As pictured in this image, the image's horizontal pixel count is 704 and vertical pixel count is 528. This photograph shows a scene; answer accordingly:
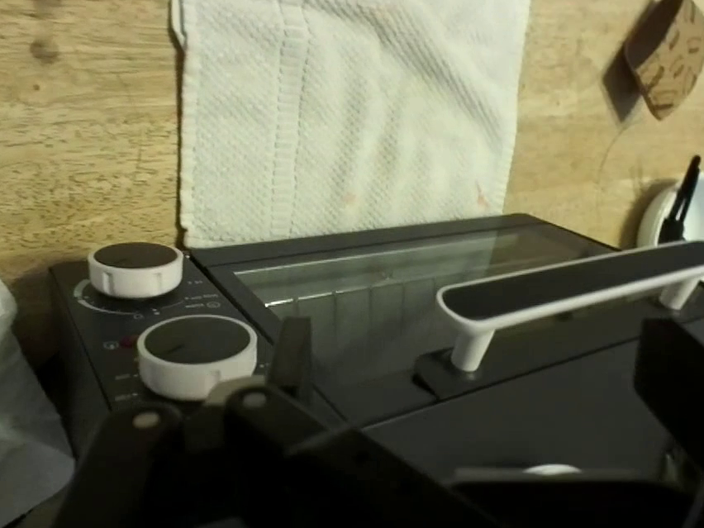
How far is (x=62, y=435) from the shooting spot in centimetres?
31.4

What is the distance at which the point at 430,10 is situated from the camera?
42.7 centimetres

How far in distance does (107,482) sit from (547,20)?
0.51 m

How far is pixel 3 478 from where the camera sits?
0.33 m

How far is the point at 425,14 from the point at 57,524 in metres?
0.41

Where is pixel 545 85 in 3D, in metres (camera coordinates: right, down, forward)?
(0.164, -0.151, 0.512)

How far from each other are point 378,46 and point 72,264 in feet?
0.79

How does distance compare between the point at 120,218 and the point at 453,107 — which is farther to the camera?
the point at 453,107

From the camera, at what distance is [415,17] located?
0.42m

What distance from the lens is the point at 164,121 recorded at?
0.35m

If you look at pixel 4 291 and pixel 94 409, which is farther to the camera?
pixel 4 291

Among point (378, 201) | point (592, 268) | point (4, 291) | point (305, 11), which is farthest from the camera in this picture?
point (378, 201)

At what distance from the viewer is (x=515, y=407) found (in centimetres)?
25.6

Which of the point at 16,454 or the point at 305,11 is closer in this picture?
the point at 16,454

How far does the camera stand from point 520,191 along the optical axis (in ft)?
1.72

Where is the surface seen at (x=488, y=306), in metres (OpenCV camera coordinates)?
(0.052, 0.016, 0.231)

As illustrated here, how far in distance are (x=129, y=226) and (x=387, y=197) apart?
18.3 cm

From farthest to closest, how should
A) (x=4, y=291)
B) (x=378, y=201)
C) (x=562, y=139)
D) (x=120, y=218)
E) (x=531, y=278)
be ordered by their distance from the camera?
1. (x=562, y=139)
2. (x=378, y=201)
3. (x=120, y=218)
4. (x=4, y=291)
5. (x=531, y=278)

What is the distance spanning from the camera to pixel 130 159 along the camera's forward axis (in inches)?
13.52

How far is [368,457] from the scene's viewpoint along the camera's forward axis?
0.302 feet

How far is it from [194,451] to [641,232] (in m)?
0.61

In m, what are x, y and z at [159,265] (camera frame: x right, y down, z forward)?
(-0.088, 0.001, 0.277)

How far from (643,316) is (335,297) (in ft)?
0.53
